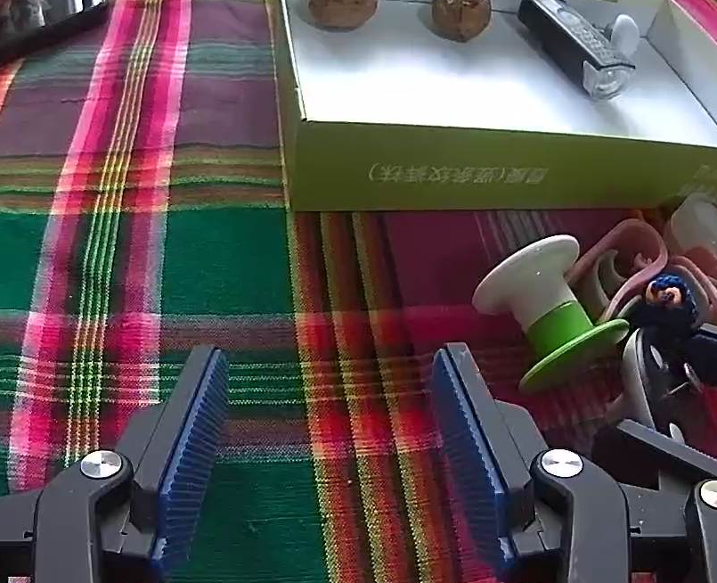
**Need to know the nearer one: the tray at (508, 166) or the point at (64, 501).**
Should be the point at (64, 501).

**Can you tell how far the point at (56, 111) is from the camera?**
It's about 17.5 centimetres away.

**Roughly how far is the point at (615, 416) from the tray at (508, 166) in the actual scene?**
The distance is about 8.2 centimetres.

**Could you estimate how far the point at (677, 137) is from the camera?**
Approximately 23.0 centimetres.

**what is distance between the point at (56, 111) and the point at (680, 2)**
Roughly 46.9 centimetres.

**how far is the point at (655, 332) from the point at (677, 137) in real life**
~14.1 centimetres

**Give me the range from the camera to the point at (559, 464).**
The camera is 8.1 centimetres from the point at (559, 464).

**I need to know: is the point at (680, 2) over 20 centimetres from the camera? Return a boolean.**
True

